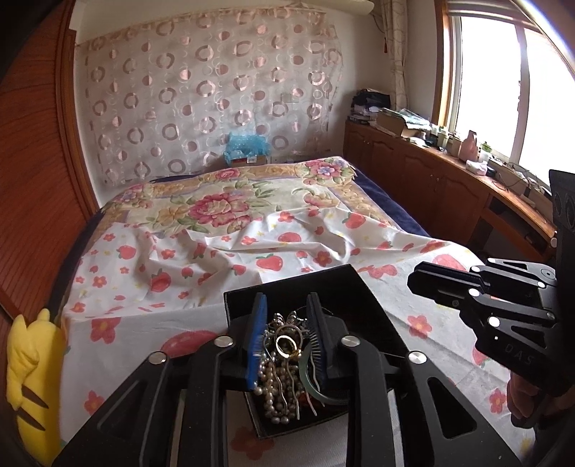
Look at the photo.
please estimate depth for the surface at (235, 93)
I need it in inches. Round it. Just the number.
58

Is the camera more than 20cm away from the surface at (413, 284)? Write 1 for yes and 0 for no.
0

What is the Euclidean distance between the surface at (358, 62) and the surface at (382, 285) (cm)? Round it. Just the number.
225

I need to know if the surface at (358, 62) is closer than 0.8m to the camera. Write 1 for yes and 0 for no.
0

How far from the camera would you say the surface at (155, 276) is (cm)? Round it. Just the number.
58

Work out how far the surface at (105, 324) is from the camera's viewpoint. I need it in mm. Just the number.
196

